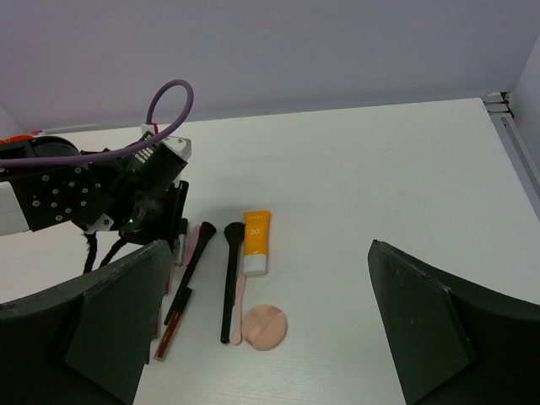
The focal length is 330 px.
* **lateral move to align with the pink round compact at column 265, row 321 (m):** 0.003 left
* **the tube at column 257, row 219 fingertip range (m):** 0.389
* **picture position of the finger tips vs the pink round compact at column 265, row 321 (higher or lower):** higher
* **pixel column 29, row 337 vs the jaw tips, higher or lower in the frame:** lower
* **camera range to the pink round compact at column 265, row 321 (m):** 0.438
